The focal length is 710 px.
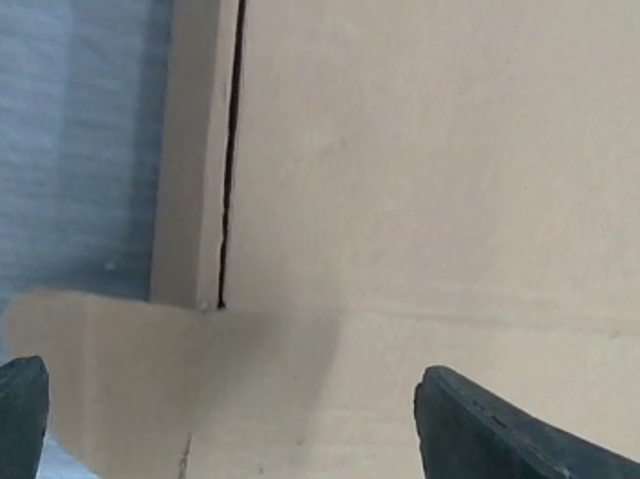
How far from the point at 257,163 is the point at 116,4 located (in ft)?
0.29

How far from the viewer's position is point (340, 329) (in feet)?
0.62

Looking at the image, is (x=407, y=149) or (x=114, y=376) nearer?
(x=114, y=376)

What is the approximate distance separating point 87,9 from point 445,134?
11.8 cm

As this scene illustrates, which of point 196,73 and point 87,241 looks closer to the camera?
point 196,73

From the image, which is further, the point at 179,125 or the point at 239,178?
the point at 179,125

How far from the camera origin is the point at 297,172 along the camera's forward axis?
184mm

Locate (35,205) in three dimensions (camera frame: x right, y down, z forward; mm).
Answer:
(-89, -11, 213)

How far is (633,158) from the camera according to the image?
23.6 cm

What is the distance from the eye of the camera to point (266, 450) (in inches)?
7.28

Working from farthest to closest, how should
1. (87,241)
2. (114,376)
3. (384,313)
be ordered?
(87,241), (384,313), (114,376)

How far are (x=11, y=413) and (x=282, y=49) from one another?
11.2 centimetres

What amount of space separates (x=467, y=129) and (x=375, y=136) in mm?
30

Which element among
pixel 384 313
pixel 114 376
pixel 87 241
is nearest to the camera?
pixel 114 376

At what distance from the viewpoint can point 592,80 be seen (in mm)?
230

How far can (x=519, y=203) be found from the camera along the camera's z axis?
0.707ft

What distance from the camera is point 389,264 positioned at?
19.6 centimetres

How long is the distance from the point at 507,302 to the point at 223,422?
0.09 m

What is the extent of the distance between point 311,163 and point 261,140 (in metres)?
0.01

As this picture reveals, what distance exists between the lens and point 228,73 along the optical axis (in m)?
0.18

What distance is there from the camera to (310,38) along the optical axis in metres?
0.19

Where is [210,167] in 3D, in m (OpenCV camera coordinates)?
(-0.027, -0.018, 0.176)

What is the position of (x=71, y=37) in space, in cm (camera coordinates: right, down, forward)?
(-7.8, -6.4, 22.0)
